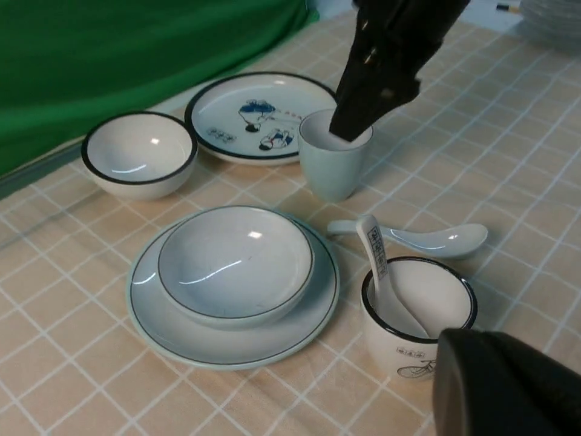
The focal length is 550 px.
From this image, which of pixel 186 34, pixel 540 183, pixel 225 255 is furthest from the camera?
pixel 186 34

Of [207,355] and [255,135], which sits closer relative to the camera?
[207,355]

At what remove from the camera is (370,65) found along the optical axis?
38.5 centimetres

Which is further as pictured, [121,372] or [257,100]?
[257,100]

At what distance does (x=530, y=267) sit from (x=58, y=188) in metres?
0.48

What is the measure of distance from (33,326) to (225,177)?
244 mm

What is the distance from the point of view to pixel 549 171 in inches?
23.98

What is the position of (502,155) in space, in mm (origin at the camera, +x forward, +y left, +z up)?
(629, -239, 70)

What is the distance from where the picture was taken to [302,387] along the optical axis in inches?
16.14

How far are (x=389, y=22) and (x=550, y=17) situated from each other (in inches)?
22.12

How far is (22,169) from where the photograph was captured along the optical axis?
1.971ft

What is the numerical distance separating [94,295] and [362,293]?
240 millimetres

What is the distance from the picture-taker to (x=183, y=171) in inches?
20.55

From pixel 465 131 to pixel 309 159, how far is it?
0.24 meters

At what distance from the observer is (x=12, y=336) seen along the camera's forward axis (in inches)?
17.30

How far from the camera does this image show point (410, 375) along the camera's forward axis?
1.290 feet

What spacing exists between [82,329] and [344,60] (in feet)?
1.73

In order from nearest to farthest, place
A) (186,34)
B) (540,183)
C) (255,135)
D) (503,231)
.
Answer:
(503,231) < (540,183) < (255,135) < (186,34)

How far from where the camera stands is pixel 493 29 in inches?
33.94

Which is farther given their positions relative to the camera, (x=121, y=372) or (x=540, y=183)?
(x=540, y=183)

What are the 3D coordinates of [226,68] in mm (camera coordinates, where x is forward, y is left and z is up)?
(763, 90, 208)

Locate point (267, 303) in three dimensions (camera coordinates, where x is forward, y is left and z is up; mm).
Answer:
(452, 19, -71)

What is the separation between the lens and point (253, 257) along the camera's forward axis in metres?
0.49
